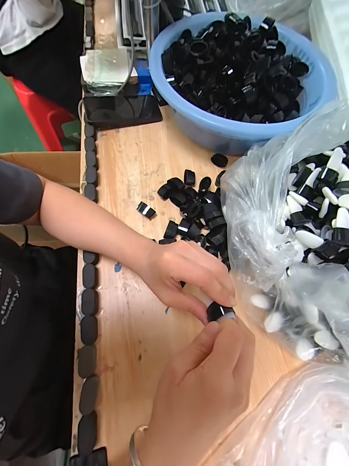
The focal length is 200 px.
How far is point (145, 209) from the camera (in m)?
0.353
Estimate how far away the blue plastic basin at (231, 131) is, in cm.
42.0
